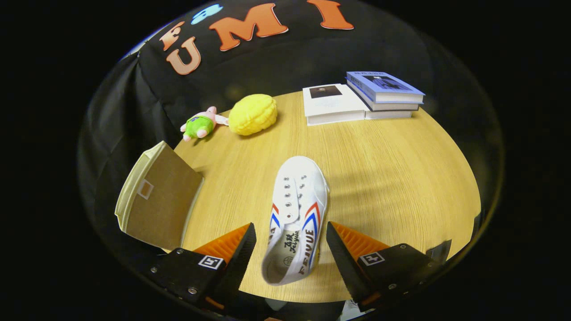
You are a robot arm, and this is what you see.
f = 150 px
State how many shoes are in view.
There is one shoe in view.
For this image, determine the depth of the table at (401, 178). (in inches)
8 inches
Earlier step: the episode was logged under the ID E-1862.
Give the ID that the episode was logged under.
The episode was logged under the ID E-1862.
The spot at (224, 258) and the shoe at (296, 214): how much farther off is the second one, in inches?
4 inches
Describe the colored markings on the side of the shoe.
The shoe has red and blue stripes on its white side.
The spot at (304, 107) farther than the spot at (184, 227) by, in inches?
5 inches
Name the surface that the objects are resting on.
A light wooden tabletop.
